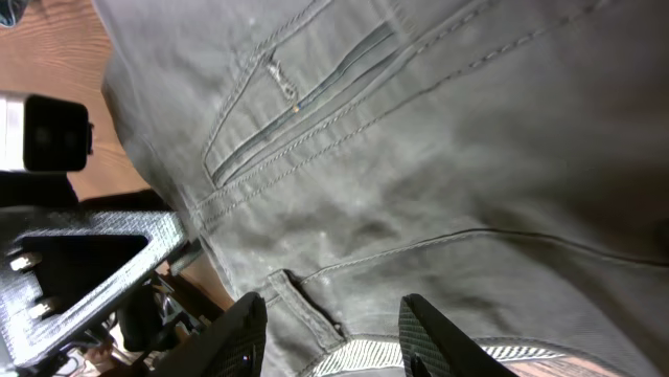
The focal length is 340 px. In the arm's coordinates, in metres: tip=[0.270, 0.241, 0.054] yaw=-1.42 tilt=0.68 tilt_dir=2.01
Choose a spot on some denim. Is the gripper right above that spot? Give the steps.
Denim: at (395, 148)
Spot straight below the gripper: (420, 214)
Error right in the picture: about -0.014 m
Error up in the picture: about 0.024 m
Picture right, in the arm's axes = (cos(yaw), sin(yaw)) = (cos(-1.42), sin(-1.42)) = (0.150, -0.989)
Picture up, in the arm's axes = (-sin(yaw), cos(yaw)) = (0.989, 0.150)
Move = error right * picture right + error up * picture up = -0.014 * (0.150, -0.989) + 0.024 * (0.989, 0.150) = (0.022, 0.017) m
Goal = tip + move = (0.270, 0.241) + (0.022, 0.017) = (0.292, 0.258) m
Length of the move = sqrt(0.022^2 + 0.017^2) = 0.028 m
Lined up (within 0.02 m)? 0.028 >= 0.02, so no
